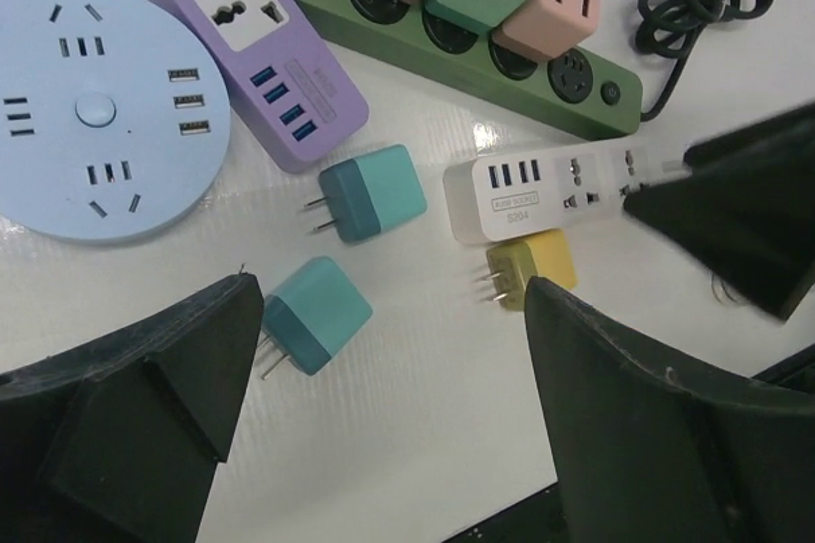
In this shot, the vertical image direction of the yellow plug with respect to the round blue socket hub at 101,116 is down.
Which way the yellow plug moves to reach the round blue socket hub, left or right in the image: left.
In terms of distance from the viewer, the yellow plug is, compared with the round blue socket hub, farther.
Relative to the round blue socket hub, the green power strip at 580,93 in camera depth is farther.
